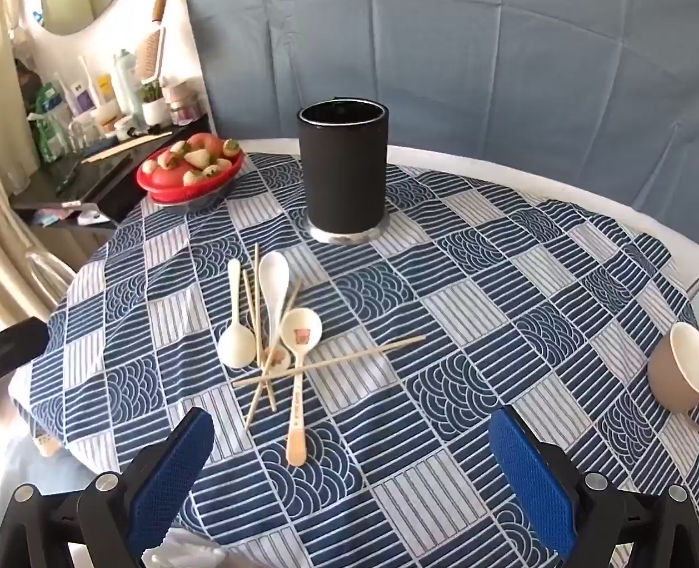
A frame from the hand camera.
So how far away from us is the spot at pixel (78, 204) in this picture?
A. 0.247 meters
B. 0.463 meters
B. 0.463 meters

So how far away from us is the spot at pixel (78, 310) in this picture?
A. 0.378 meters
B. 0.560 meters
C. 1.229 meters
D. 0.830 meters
A. 0.378 meters

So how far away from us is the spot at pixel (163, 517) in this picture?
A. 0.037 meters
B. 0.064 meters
B. 0.064 meters

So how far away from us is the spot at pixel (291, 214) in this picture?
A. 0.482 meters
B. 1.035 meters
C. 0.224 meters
A. 0.482 meters

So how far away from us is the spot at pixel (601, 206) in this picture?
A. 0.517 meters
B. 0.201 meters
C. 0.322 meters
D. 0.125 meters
A. 0.517 meters

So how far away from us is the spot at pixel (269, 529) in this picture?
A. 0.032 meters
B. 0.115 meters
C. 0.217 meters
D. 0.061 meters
C. 0.217 meters

